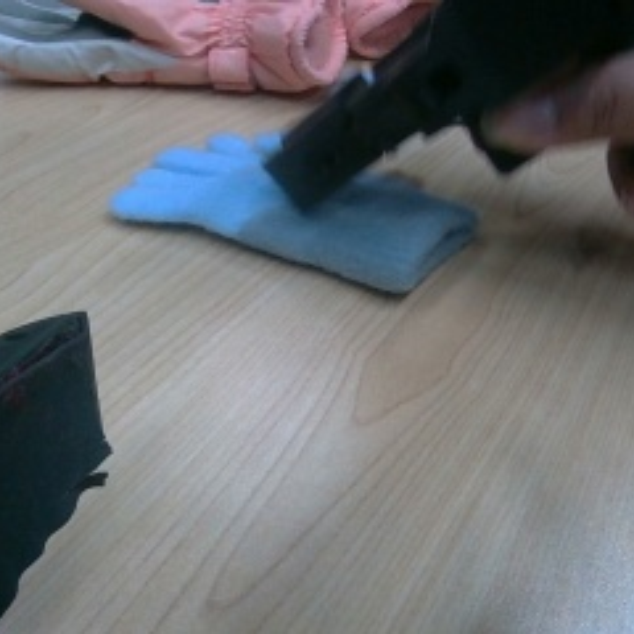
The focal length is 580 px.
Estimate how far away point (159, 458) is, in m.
0.145
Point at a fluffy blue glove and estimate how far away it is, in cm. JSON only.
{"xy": [381, 231], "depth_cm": 19.9}
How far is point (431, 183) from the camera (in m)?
0.253
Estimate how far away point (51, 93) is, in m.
0.316
